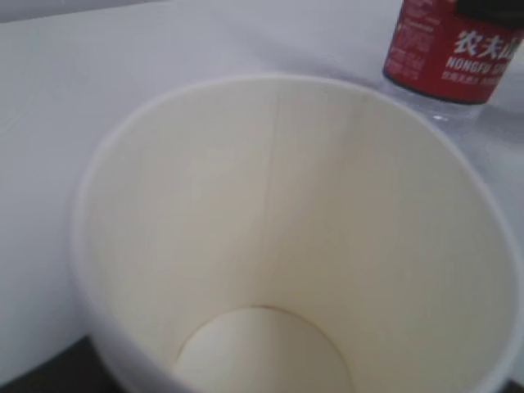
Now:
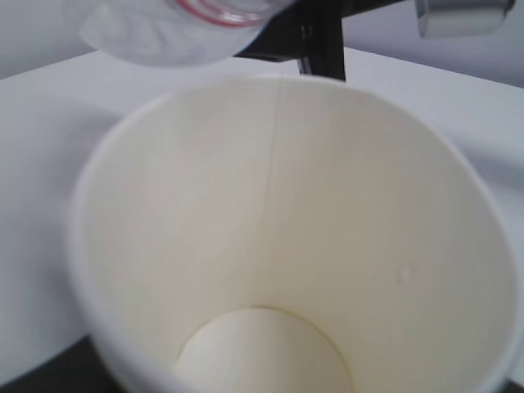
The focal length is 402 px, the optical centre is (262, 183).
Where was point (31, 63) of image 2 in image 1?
out of view
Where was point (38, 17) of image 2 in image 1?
out of view
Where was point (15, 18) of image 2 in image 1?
out of view
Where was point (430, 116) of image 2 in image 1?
out of view
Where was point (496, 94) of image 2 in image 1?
out of view
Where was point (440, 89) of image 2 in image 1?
out of view
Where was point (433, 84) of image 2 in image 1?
out of view
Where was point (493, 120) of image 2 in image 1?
out of view
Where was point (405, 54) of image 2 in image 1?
out of view
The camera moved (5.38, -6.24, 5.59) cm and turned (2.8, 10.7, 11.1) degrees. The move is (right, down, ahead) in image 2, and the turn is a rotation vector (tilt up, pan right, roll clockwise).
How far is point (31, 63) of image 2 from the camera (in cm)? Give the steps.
Match in image 1: out of view, so can't triangulate
Depth by eye ≈ 41.3 cm
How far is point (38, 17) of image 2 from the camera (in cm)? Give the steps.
Match in image 1: out of view, so can't triangulate
Depth by eye ≈ 40.4 cm
